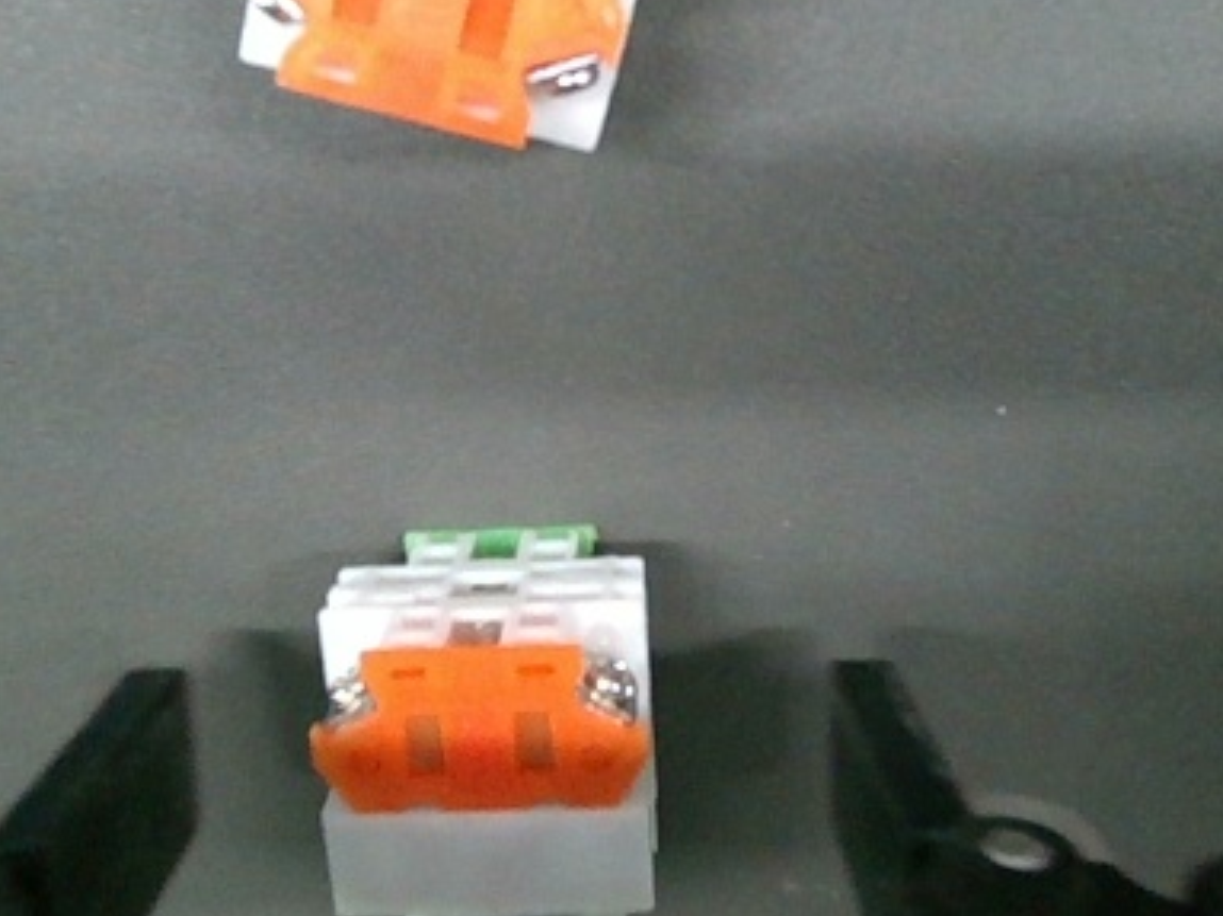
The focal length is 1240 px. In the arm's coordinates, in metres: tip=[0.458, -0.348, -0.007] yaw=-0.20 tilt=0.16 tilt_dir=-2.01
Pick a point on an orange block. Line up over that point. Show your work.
Orange block: at (490, 773)
Where the gripper would land: (516, 759)
Offset right in the picture ≈ 0.000 m
Offset up in the picture ≈ 0.015 m
Picture right, in the arm's axes = (cos(yaw), sin(yaw)) = (cos(-0.20), sin(-0.20)) = (0.980, -0.199)
Picture up, in the arm's axes = (-sin(yaw), cos(yaw)) = (0.199, 0.980)
Move = offset right × picture right + offset up × picture up = 0.000 × (0.980, -0.199) + 0.015 × (0.199, 0.980) = (0.003, 0.015) m
Target = tip + move = (0.458, -0.348) + (0.003, 0.015) = (0.461, -0.333) m
Length of the move = √(0.003² + 0.015²) = 0.015 m
Already lined up (within 0.02 m)? 0.015 < 0.02, so yes
